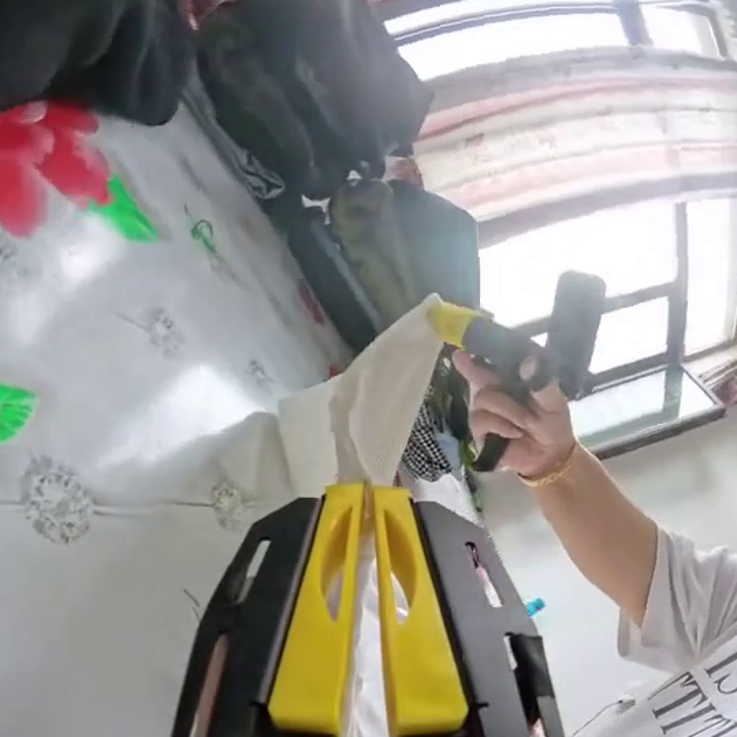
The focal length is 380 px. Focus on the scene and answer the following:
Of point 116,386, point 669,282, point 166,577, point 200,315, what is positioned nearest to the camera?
point 166,577

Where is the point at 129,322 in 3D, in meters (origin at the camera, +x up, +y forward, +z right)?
(0.035, 0.203, -0.136)

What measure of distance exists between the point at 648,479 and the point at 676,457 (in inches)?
10.42

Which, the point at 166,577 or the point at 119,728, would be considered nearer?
the point at 119,728

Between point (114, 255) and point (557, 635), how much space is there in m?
2.405

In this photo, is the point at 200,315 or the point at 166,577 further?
the point at 200,315

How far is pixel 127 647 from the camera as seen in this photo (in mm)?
105

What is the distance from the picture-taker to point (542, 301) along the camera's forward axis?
84.18 inches

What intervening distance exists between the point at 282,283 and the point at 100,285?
320 millimetres

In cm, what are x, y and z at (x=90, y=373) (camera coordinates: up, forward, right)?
(0.6, 16.3, -13.4)

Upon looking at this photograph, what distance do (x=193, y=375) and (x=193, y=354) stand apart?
17 millimetres

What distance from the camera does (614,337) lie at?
2.241 m

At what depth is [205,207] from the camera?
0.368 meters

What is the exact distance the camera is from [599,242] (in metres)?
1.899

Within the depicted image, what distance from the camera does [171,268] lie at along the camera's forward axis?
0.267 meters

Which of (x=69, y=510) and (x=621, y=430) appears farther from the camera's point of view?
(x=621, y=430)

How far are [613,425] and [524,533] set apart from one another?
0.923 meters

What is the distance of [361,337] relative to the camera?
70.8cm

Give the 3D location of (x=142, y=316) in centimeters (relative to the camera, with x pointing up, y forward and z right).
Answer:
(3.9, 21.8, -13.6)

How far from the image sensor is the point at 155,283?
242mm

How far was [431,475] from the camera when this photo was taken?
31.23 inches

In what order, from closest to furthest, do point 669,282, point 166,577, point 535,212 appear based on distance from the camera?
point 166,577, point 535,212, point 669,282

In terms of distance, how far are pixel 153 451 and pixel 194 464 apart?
0.103 ft
